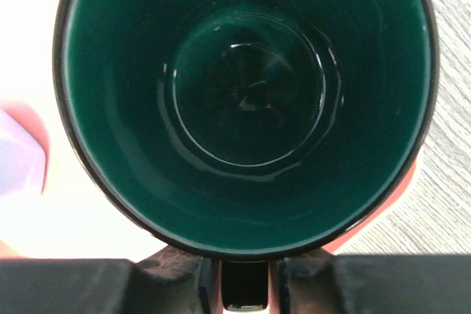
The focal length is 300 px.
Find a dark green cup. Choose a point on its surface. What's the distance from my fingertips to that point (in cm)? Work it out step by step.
Where the fingertips would meet: at (245, 209), depth ≈ 14.9 cm
Dark green cup: at (246, 107), depth ≈ 14.9 cm
Forward = object depth - fingertip depth = 14.9 - 14.9 = 0.0 cm
Right of the fingertips ≈ 0.0 cm
Down from the fingertips ≈ -5.0 cm
Distance = √(forward² + right² + down²) = √(0.0² + 0.0² + (-5.0)²) = 5.0 cm
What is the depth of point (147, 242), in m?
0.18
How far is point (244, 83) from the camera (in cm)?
14.6
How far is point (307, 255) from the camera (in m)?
0.08
